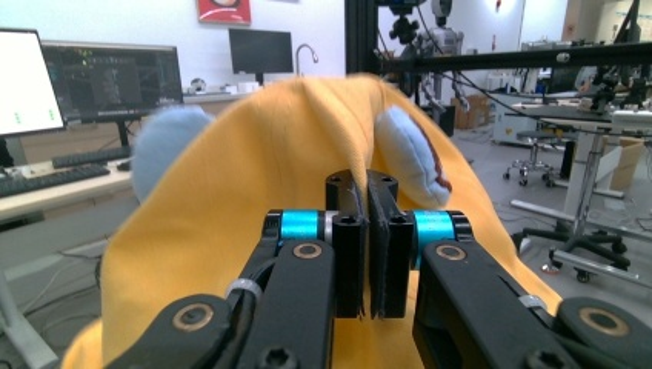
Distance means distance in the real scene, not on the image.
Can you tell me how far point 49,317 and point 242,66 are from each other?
2156mm

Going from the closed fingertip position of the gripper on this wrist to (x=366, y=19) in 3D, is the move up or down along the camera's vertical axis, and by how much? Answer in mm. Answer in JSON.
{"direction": "up", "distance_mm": 511}

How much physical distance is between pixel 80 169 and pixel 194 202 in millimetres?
1387

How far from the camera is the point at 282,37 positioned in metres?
3.004

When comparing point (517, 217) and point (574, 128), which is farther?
point (517, 217)

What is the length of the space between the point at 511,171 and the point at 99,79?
128.22 inches

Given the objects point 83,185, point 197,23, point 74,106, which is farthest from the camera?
point 197,23

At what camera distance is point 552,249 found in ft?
5.658

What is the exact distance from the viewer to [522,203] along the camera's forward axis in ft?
7.771

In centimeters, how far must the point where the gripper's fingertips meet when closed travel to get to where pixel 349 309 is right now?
3.7

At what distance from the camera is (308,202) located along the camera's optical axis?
0.447 ft

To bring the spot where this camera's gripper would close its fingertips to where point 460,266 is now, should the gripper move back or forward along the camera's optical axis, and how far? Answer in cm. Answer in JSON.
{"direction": "back", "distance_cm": 4.6}

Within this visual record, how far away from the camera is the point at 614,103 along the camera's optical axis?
1.439 metres

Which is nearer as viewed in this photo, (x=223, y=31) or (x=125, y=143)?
(x=125, y=143)

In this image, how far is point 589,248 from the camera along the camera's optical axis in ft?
5.585

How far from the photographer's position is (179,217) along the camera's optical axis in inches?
5.34

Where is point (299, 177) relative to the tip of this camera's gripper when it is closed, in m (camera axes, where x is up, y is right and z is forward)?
(0.010, -0.021, 0.022)

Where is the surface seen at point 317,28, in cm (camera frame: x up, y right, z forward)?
(158.1, -8.9, 337.2)

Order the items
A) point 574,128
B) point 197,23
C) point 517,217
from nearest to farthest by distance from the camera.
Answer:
point 574,128 → point 517,217 → point 197,23

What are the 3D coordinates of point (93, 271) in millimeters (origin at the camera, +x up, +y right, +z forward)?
(-465, -1246, 1769)

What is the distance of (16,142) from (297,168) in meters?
2.266

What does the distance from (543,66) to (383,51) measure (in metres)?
0.481

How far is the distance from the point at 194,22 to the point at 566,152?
336.5cm

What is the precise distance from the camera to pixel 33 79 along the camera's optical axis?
1.192 metres

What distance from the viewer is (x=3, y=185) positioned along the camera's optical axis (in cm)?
106.4

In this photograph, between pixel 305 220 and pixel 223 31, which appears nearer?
pixel 305 220

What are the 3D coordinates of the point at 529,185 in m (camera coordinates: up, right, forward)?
(-0.007, 1.722, 2.810)
